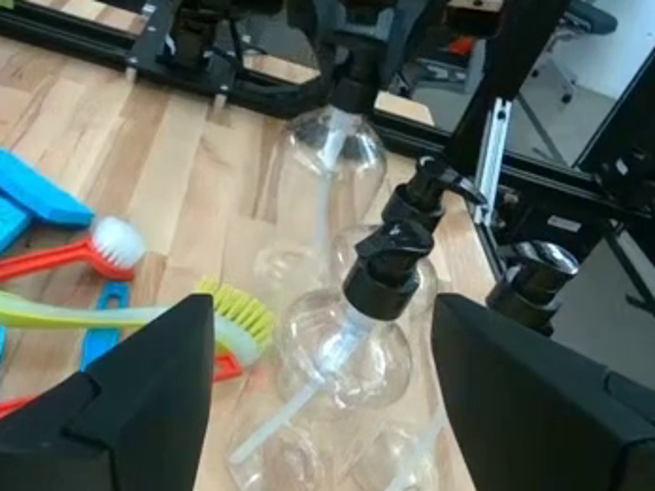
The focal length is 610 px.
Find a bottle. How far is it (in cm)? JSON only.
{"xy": [333, 374], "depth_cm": 29.4}
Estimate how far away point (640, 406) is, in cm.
6.6
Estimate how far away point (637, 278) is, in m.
2.619
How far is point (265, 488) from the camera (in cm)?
36.4
